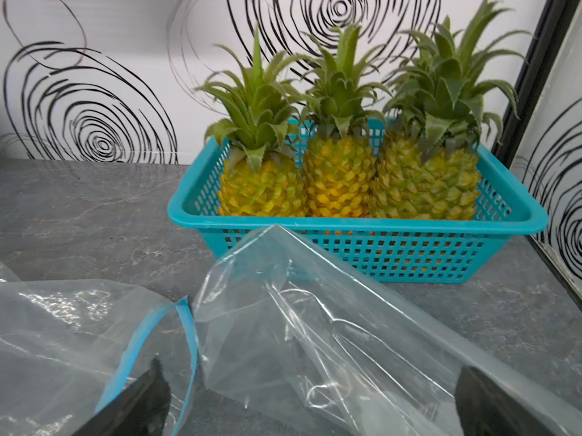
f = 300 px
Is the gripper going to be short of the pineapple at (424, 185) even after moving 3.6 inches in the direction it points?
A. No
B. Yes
B
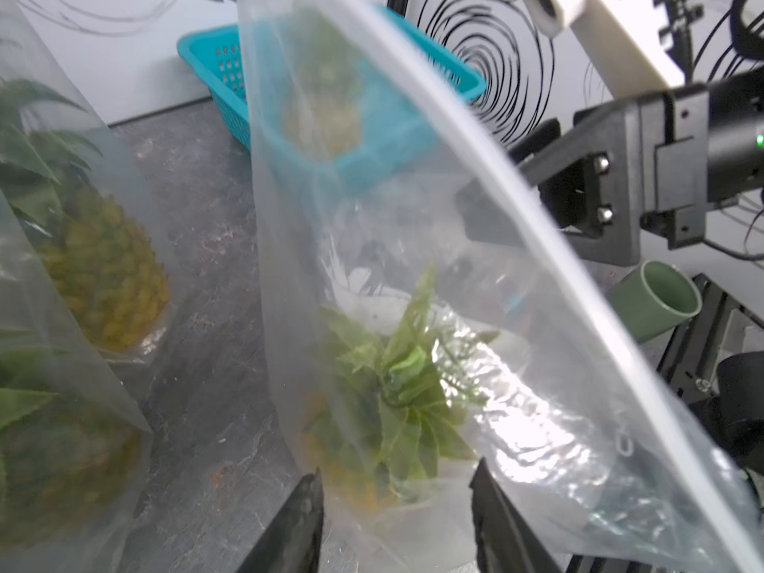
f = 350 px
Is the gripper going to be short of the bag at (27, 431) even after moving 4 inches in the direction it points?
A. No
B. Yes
A
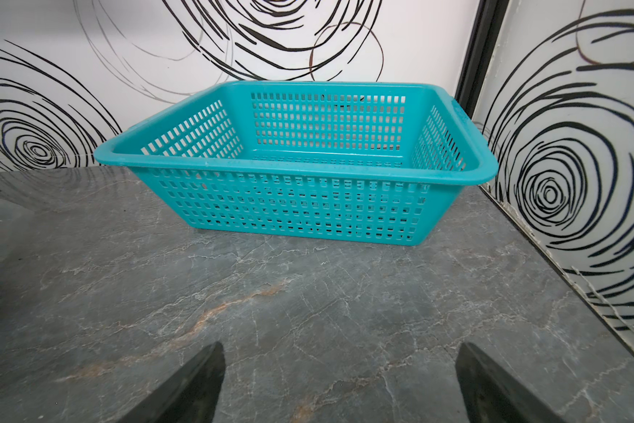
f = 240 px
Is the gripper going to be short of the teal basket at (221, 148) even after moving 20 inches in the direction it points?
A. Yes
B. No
B
